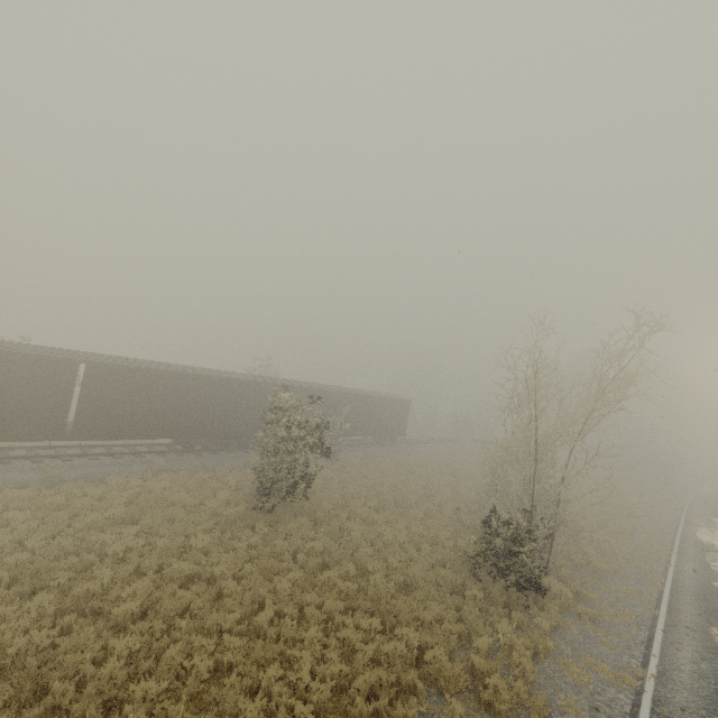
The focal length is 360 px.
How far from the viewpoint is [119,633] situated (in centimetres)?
848

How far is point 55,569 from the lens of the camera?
978 centimetres

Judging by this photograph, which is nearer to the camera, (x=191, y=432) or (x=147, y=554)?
(x=147, y=554)

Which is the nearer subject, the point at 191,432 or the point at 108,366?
the point at 108,366

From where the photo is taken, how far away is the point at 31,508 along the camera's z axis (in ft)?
41.5

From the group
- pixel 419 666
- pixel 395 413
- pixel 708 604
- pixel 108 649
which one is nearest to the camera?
pixel 108 649

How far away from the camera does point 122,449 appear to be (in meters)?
19.7

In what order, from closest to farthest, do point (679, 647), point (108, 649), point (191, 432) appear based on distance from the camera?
1. point (108, 649)
2. point (679, 647)
3. point (191, 432)

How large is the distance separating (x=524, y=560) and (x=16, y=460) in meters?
21.0

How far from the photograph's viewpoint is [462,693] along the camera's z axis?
8289 mm

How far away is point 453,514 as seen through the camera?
68.0ft

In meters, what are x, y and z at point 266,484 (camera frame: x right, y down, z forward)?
(-3.92, 5.29, 15.20)

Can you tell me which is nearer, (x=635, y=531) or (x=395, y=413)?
(x=635, y=531)

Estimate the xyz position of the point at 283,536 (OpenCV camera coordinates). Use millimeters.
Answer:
(-2937, 6896, 13922)

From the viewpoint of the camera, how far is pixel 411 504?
815 inches

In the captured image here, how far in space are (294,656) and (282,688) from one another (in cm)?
120

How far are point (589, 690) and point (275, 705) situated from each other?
7.85 meters

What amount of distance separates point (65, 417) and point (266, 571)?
38.7 ft

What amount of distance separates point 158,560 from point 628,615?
16165 mm

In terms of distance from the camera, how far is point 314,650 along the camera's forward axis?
8.80 m

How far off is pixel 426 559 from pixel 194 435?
45.5ft

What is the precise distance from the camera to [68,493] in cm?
1388
